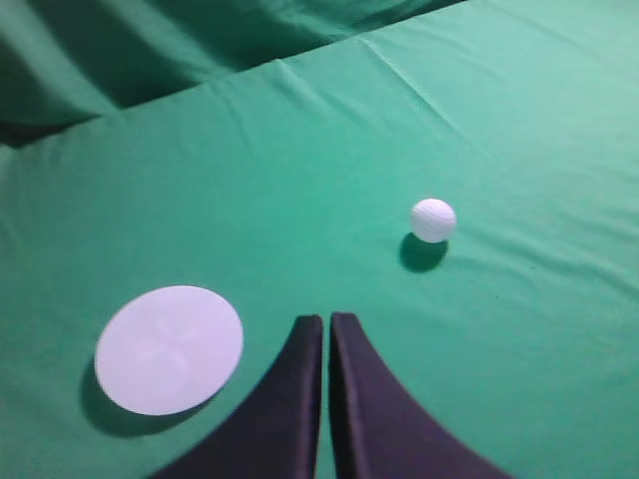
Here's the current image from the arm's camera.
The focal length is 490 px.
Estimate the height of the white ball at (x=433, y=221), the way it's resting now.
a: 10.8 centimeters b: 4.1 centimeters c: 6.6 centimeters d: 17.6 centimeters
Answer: b
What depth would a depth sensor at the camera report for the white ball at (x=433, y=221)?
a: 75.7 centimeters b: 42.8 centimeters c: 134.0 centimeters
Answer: b
